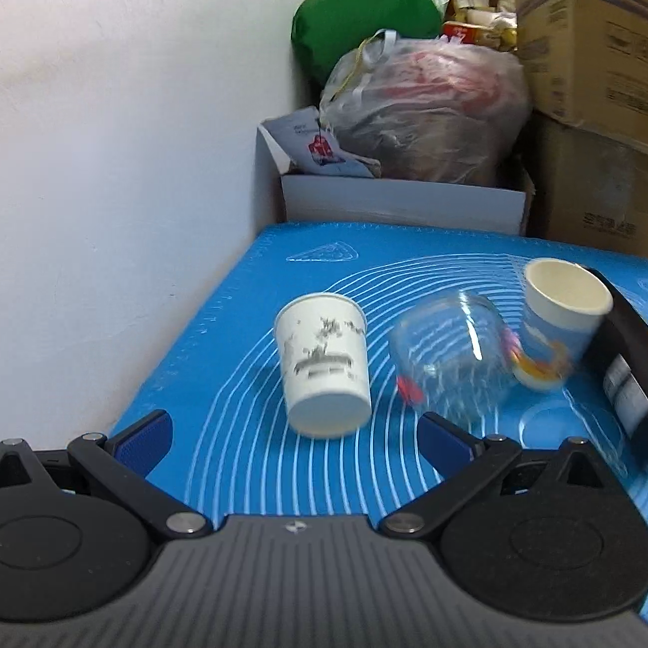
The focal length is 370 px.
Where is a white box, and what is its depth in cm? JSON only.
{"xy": [400, 199], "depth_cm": 47.7}
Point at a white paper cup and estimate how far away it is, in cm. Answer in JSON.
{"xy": [323, 363], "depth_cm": 21.7}
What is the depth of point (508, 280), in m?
0.361
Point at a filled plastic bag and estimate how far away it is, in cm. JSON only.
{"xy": [424, 104], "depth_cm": 44.6}
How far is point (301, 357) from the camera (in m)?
0.226
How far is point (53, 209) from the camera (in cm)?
20.3
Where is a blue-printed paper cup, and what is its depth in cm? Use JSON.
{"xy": [565, 319], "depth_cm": 19.7}
